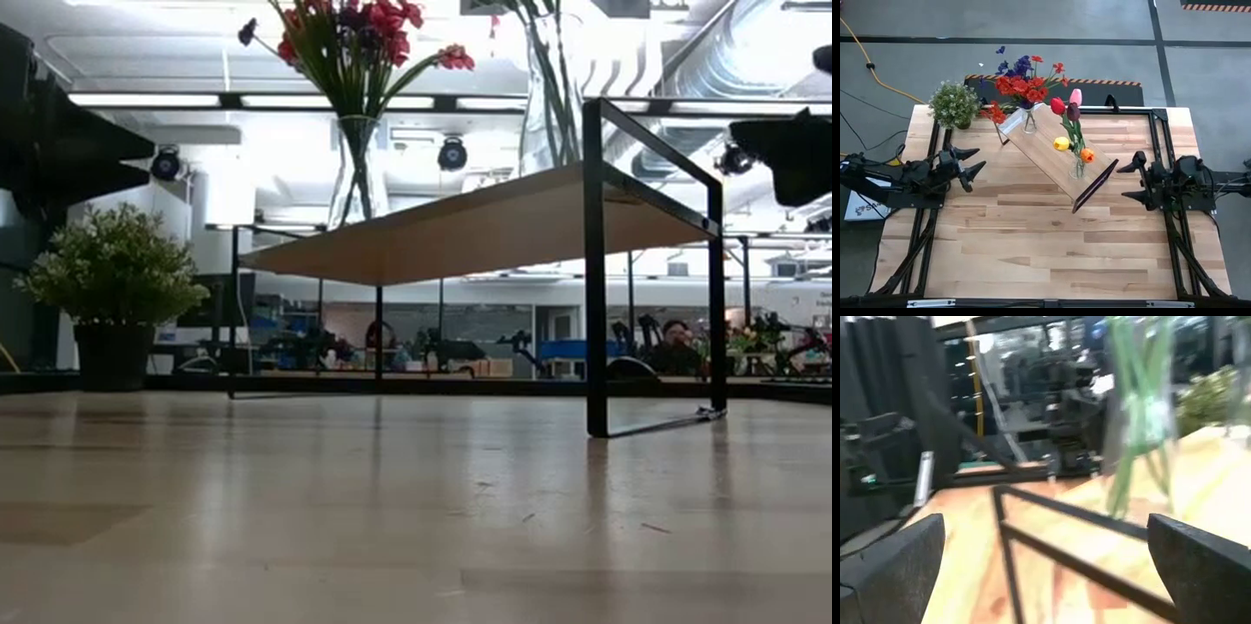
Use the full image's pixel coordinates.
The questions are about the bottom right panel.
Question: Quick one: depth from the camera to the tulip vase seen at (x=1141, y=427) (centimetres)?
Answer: 21.0 centimetres.

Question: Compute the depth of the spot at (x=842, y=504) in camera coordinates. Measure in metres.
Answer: 2.228 metres.

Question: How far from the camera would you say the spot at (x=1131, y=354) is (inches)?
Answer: 7.8 inches.

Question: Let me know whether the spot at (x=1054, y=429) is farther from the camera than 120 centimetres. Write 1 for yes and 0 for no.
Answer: 0

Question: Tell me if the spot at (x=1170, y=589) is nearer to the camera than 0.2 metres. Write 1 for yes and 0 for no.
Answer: 1

